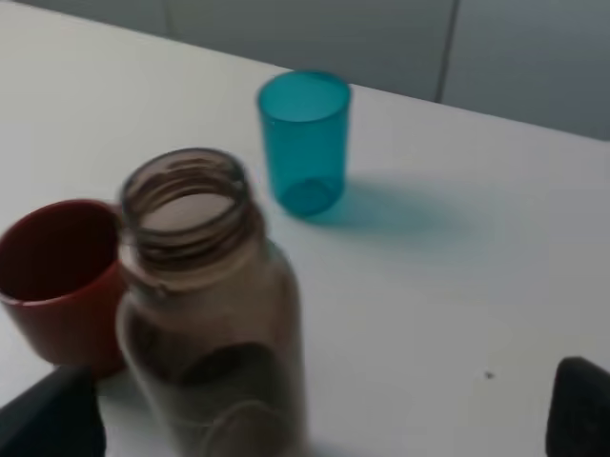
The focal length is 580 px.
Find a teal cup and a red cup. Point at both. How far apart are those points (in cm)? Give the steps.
Teal cup: pixel (305, 142), depth ~ 40.5 cm
Red cup: pixel (56, 280), depth ~ 36.3 cm
Gap in the image plane ~ 18.0 cm
Depth gap = 40.5 - 36.3 = 4.2 cm
Total distance = sqrt(gap in the image plane**2 + depth gap**2) = sqrt(18.0**2 + 4.2**2) = 18.5 cm
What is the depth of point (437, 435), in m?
0.33
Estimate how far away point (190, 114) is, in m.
0.55
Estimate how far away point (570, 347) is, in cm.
36.5
